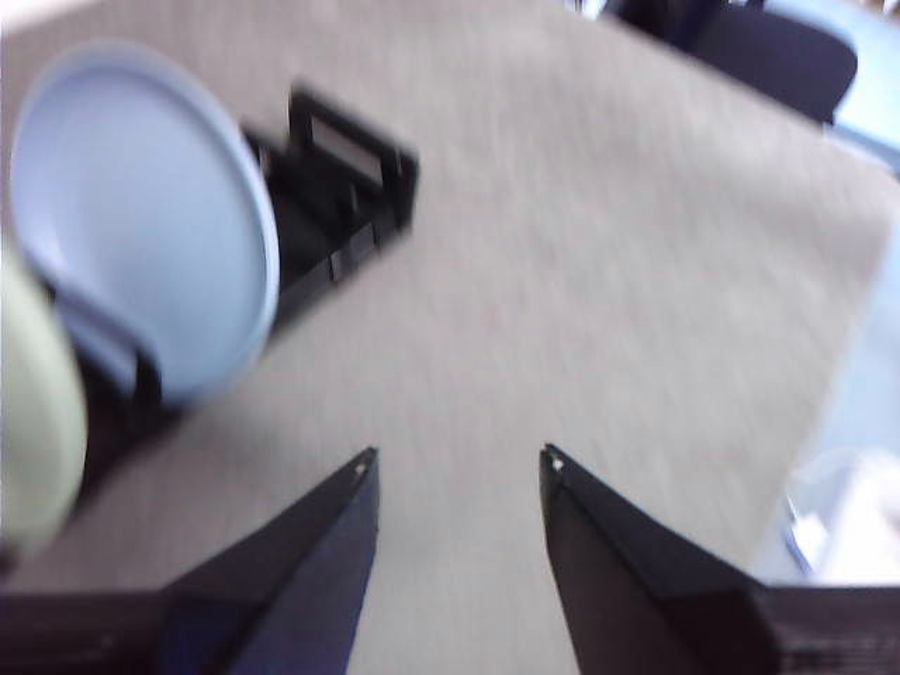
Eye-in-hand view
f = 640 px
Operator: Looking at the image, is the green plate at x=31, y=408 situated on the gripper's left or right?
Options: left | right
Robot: left
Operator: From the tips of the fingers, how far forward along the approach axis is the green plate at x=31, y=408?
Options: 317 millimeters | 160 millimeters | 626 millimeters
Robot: 160 millimeters
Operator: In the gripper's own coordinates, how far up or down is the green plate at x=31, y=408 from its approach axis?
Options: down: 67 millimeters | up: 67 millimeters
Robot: down: 67 millimeters
